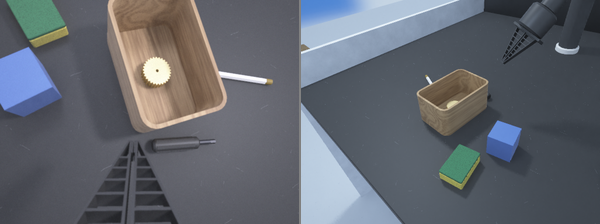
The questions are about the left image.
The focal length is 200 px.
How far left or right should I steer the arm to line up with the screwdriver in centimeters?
right: 6.1
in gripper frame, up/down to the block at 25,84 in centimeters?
up: 1.7
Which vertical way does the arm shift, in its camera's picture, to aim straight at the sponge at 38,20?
up
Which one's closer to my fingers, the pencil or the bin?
bin
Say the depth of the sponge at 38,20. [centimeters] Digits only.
29.5
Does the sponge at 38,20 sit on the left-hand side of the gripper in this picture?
yes
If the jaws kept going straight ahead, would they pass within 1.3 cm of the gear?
no
